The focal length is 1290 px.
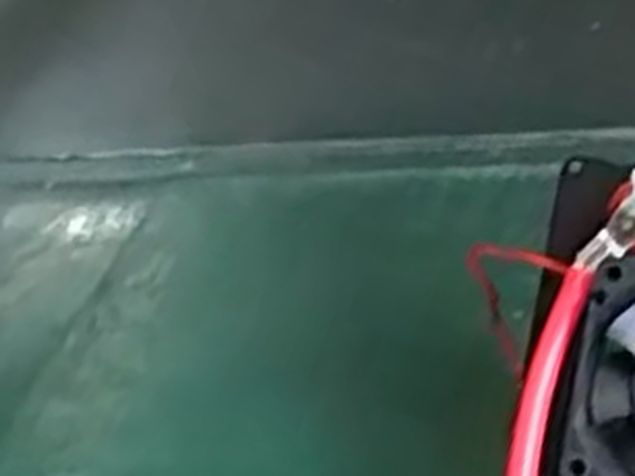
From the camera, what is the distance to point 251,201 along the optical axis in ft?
1.897

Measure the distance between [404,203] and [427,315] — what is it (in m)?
0.089

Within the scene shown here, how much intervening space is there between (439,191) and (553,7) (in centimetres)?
88.5

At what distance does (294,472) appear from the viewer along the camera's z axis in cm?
41.8

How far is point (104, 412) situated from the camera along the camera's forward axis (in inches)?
18.25

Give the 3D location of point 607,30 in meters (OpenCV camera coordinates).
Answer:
(0.312, -0.225, 1.374)

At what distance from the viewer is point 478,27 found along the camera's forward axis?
1438 mm

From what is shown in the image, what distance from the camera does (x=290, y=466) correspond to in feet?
1.381

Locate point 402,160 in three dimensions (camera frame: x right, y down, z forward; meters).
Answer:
(0.039, -0.036, 0.596)

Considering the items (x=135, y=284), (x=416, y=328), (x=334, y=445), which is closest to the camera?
(x=334, y=445)

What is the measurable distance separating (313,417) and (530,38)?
1013 mm

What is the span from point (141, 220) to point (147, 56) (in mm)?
974

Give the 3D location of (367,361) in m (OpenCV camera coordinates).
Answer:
(0.018, 0.044, 0.463)

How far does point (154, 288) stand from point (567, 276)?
232mm

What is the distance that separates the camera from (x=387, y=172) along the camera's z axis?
574 millimetres

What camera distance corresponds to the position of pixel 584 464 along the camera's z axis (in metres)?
0.325

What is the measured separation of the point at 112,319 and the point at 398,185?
0.138 meters

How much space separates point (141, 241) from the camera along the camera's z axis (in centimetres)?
55.8

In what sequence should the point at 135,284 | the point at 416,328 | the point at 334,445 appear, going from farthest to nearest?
the point at 135,284 > the point at 416,328 > the point at 334,445

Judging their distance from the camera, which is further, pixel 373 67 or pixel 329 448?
pixel 373 67

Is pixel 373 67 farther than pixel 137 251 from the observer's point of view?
Yes

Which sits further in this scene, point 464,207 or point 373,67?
point 373,67

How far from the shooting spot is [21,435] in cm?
45.6
